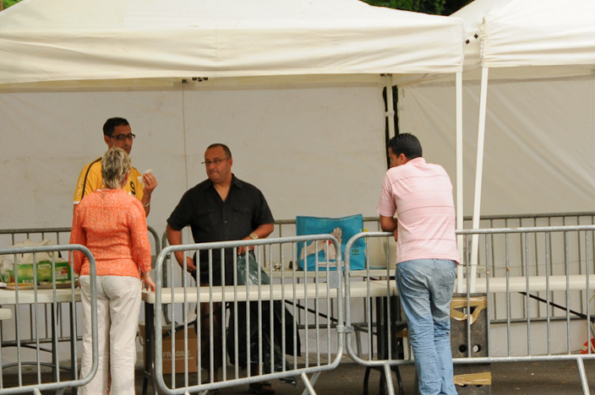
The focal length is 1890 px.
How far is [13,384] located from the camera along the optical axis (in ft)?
50.5

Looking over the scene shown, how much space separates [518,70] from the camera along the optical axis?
53.5ft

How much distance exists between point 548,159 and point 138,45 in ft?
22.9

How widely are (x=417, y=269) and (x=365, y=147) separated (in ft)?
21.2

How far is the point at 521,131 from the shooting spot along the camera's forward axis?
58.8 ft

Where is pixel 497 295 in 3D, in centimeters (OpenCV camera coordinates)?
(187, 92, 1767)

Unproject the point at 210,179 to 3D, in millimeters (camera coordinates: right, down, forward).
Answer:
(-636, -133, 13873)

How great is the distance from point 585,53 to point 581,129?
221 inches

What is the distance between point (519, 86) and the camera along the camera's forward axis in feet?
58.6

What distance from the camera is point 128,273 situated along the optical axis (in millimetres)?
11612

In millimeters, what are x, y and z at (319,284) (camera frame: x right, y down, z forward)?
(159, 614, 13416)

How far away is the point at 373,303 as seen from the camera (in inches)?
682

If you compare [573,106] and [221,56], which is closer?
[221,56]

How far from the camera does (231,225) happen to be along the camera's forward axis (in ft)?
45.3

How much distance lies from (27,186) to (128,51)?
5.49 meters

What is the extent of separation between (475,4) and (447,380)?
15.2 ft

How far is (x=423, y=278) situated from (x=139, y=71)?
221 cm

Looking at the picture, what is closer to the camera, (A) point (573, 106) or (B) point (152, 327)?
(B) point (152, 327)

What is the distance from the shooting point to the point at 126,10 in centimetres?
1257

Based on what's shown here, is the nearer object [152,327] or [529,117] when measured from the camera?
[152,327]

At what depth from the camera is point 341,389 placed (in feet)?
46.7
